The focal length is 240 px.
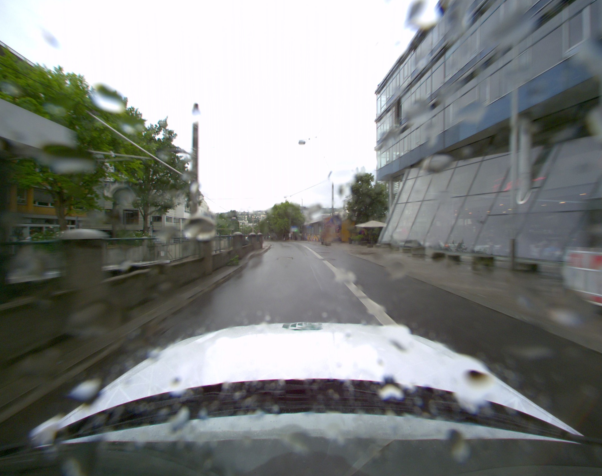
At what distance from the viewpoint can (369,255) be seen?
14.9 m

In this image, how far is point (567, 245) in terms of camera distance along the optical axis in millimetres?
4687

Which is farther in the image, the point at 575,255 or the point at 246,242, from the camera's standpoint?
the point at 246,242

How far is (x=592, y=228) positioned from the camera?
437 cm

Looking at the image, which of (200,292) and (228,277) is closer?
(200,292)

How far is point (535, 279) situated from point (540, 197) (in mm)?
7762

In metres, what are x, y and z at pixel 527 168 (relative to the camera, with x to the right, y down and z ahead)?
(11.77, -3.57, 12.64)

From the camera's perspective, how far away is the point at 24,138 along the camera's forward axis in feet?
9.34

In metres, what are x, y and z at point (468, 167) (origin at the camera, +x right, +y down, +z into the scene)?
(11.49, -4.80, 16.63)

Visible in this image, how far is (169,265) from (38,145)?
3.36 metres

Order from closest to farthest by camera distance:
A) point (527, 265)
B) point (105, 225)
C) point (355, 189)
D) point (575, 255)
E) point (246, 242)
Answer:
point (575, 255) < point (527, 265) < point (246, 242) < point (355, 189) < point (105, 225)

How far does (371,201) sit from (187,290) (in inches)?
1367

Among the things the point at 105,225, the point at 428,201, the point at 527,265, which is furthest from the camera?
the point at 105,225

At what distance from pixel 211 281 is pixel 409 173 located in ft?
70.2

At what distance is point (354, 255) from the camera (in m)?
14.9

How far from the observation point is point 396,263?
1080 centimetres

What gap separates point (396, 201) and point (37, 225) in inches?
1558

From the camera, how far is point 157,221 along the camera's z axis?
56.6 m

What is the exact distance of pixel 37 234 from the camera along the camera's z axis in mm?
23232

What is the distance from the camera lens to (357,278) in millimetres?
7766

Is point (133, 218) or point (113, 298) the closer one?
point (113, 298)

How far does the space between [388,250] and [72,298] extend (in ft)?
58.2

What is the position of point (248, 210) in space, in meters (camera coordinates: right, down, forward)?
(-4.28, -2.25, 19.91)
